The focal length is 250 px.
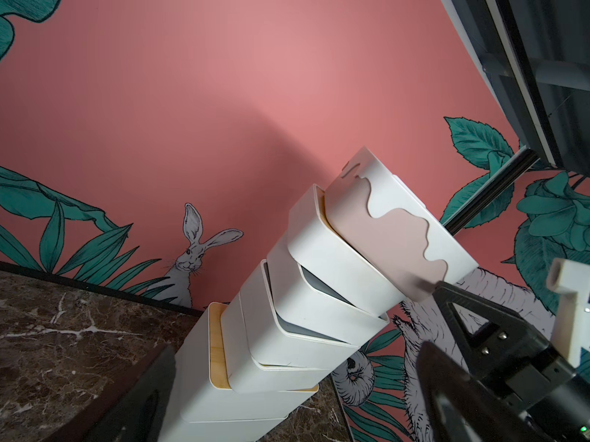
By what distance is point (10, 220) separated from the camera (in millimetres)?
501

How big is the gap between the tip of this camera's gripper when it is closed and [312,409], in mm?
822

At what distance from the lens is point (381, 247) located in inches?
11.89

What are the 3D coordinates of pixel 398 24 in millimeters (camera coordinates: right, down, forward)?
(218, -391, 517)

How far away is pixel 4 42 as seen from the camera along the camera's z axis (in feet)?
1.215

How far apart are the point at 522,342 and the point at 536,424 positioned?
79 mm

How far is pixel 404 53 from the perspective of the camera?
550 millimetres

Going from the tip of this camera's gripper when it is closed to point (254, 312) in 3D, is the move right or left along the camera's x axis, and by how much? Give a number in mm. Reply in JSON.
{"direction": "left", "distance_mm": 55}

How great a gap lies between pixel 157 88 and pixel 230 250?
397 millimetres

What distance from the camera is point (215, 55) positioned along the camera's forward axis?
45.9cm

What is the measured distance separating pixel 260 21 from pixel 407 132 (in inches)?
16.85

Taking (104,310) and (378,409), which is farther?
(378,409)

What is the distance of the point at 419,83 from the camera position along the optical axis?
0.591 metres

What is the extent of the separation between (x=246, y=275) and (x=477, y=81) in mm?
790

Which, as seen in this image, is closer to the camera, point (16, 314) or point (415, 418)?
point (16, 314)

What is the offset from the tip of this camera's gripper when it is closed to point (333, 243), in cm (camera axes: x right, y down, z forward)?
(4.8, -2.3, 21.2)

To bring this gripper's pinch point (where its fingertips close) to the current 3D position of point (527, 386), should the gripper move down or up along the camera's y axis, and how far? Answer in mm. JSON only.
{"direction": "down", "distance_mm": 85}

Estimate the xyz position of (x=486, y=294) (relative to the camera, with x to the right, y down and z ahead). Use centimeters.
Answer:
(53.9, 19.4, 71.1)

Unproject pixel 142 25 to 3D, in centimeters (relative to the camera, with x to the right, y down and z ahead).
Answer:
(-25.6, -30.8, 40.7)

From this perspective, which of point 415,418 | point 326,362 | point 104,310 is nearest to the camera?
point 326,362

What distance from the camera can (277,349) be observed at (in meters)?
0.318

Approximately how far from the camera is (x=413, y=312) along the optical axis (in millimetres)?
851

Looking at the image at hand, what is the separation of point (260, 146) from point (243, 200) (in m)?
0.137

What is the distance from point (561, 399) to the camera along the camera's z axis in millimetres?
213

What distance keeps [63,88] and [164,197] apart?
0.243 meters

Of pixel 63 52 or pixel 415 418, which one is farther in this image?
pixel 415 418

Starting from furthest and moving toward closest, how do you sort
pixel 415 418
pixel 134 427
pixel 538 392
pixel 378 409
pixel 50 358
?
pixel 378 409
pixel 415 418
pixel 50 358
pixel 538 392
pixel 134 427
